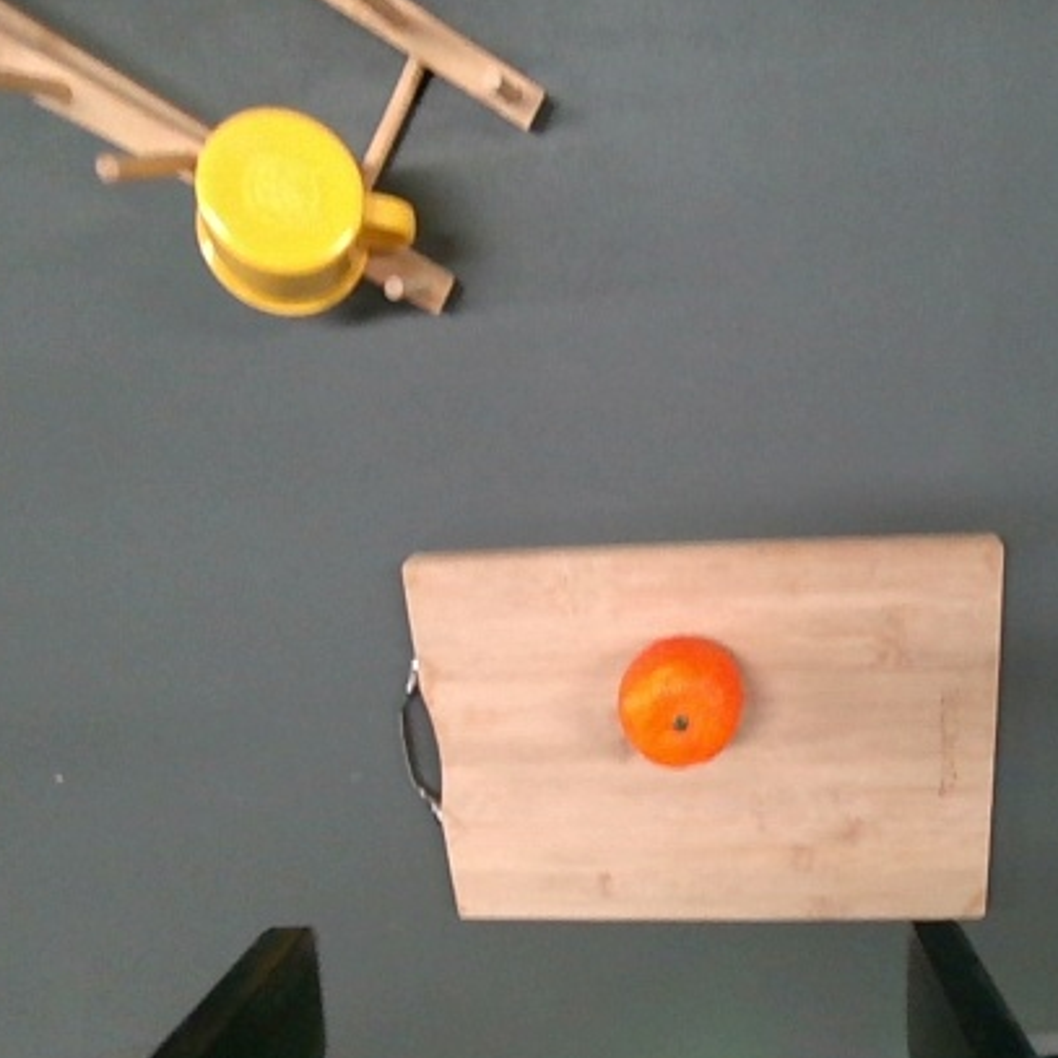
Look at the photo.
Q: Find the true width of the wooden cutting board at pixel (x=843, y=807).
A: about 325 mm
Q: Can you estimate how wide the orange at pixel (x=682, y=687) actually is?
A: about 64 mm
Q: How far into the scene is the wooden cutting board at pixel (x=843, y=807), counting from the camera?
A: about 593 mm
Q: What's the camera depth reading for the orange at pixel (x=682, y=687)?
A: about 519 mm
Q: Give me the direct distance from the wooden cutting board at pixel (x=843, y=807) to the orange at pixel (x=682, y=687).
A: about 142 mm
